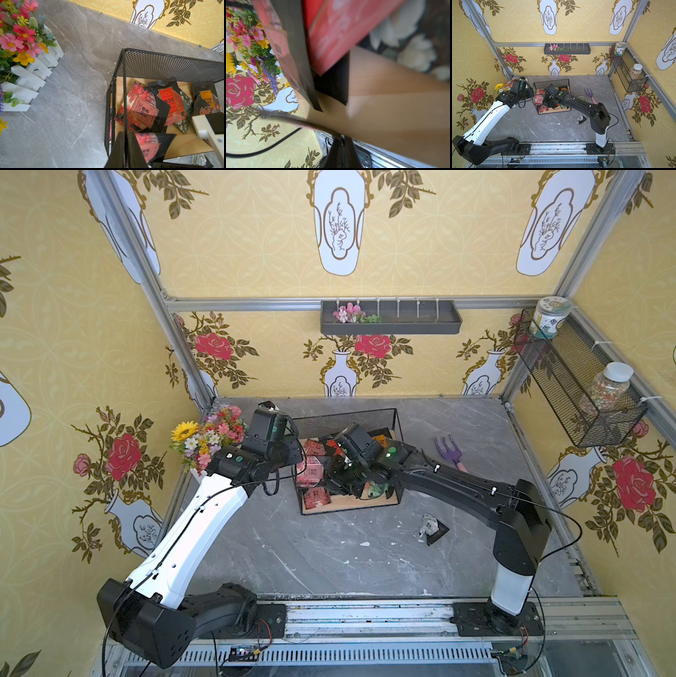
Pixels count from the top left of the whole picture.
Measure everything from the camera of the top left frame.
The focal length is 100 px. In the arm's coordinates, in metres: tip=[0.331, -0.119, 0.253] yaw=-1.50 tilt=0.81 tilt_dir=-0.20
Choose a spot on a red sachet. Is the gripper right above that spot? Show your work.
Red sachet: at (148, 144)
Spot straight below the gripper: (124, 136)
Gap right in the picture: about 0.061 m
Gap up in the picture: about -0.025 m
Picture right, in the arm's axes = (cos(yaw), sin(yaw)) = (cos(-1.50), sin(-1.50)) = (0.071, -0.997)
Picture up, in the arm's axes = (-sin(yaw), cos(yaw)) = (0.997, 0.071)
Move = gap right * picture right + gap up * picture up = 0.061 * (0.071, -0.997) + (-0.025) * (0.997, 0.071) = (-0.021, -0.063) m
New position = tip + move = (0.331, -0.119) + (-0.021, -0.063) = (0.310, -0.182) m
Distance to move = sqrt((-0.021)^2 + (-0.063)^2) = 0.066 m
Lined up (within 0.02 m)? 0.066 >= 0.02, so no
